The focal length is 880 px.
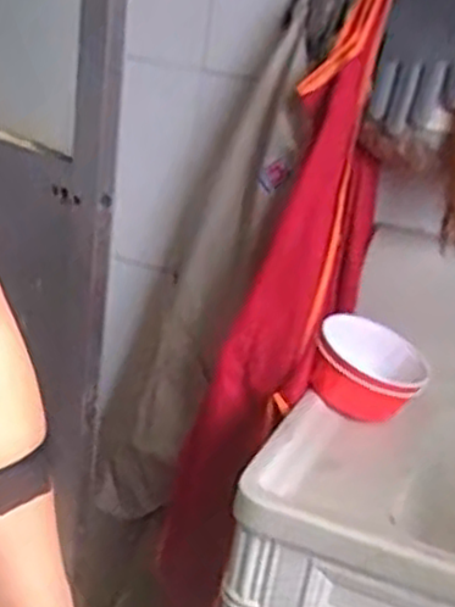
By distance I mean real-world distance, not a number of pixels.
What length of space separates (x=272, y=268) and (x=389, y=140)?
0.209 metres

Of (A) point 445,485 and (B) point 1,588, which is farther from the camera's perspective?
(A) point 445,485

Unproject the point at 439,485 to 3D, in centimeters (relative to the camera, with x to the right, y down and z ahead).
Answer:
(30.3, 26.1, 125.6)

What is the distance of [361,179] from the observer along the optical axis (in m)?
1.246

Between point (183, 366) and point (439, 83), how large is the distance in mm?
502

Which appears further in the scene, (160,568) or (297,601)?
(160,568)

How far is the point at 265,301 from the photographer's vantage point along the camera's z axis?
1.179 metres

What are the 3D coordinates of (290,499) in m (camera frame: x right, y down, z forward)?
(0.068, 0.209, 0.928)

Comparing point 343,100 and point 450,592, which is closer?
point 450,592

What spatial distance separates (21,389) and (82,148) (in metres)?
0.689

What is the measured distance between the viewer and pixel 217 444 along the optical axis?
123.1 centimetres

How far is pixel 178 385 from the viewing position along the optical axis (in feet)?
4.321

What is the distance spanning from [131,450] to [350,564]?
2.009 ft

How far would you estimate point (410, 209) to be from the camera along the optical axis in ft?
3.933

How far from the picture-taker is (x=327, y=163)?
1151 millimetres

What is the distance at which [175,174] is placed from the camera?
137.9 centimetres

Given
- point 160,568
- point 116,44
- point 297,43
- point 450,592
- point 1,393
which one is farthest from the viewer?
point 160,568

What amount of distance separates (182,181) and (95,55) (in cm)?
31.9

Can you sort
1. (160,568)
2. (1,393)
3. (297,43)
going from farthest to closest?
(160,568), (297,43), (1,393)

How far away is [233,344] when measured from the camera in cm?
120.5

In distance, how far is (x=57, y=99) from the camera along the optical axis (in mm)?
1116

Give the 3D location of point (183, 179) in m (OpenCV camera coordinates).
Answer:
(-0.067, -0.179, 1.363)

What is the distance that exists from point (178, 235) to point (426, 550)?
67.1 cm
